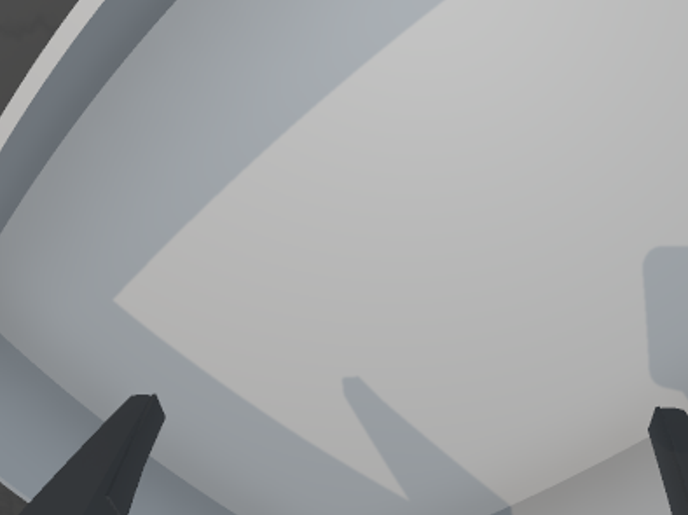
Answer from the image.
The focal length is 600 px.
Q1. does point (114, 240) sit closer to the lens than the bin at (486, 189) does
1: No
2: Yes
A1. 1

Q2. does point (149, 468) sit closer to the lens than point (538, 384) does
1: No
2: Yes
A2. 1

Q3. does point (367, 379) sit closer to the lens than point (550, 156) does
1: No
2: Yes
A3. 1

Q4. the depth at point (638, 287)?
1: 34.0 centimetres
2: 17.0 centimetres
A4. 2

